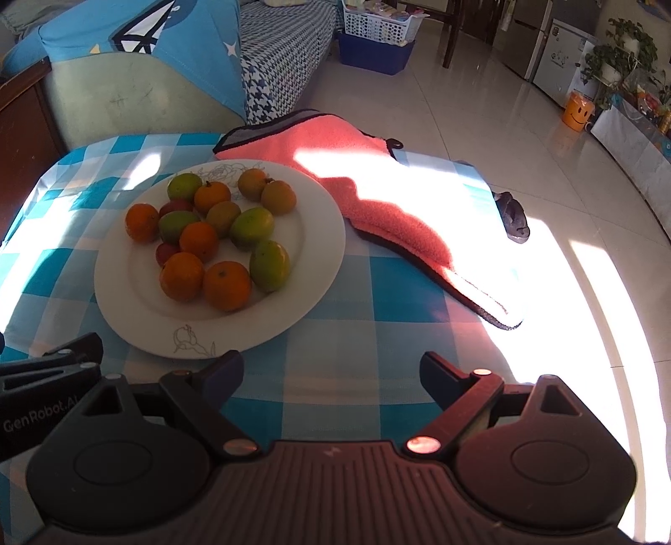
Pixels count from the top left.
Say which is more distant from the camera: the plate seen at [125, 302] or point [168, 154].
point [168, 154]
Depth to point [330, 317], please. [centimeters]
20.6 centimeters
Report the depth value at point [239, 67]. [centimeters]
30.7 centimeters
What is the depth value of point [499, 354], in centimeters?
19.7 centimeters
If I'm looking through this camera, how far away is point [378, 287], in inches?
8.8 inches
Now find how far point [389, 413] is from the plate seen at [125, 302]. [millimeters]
192 millimeters
